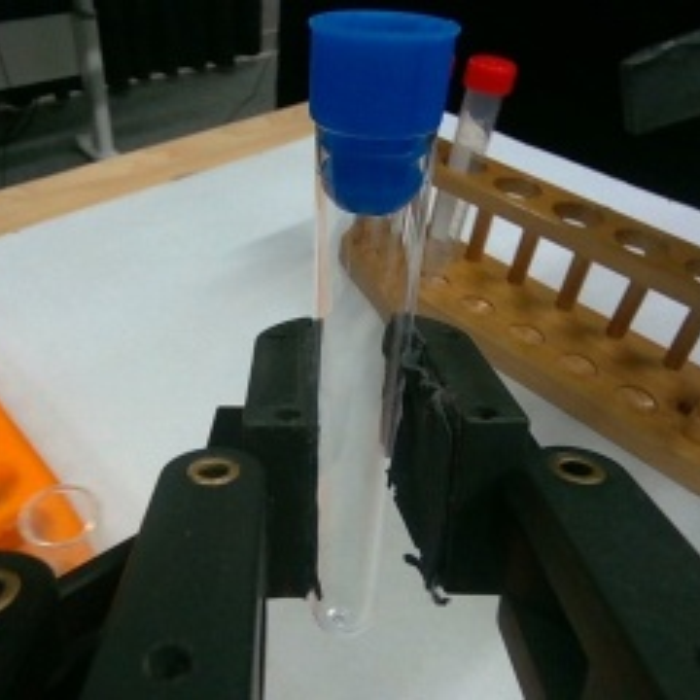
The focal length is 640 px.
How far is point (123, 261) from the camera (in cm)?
37.7
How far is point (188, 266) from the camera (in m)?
0.376
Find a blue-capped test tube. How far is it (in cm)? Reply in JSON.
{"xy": [380, 51], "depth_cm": 5.6}
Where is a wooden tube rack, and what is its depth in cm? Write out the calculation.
Location: (678, 412)
Edges: (568, 409), (646, 224)
Size in pixels = √((646 - 568)² + (409 - 224)²) = 201 px
Real size ≈ 9.0 cm
Depth = focal length · real size / size in pixels = 640 · 9.0 / 201 = 28.7 cm
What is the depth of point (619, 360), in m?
0.314
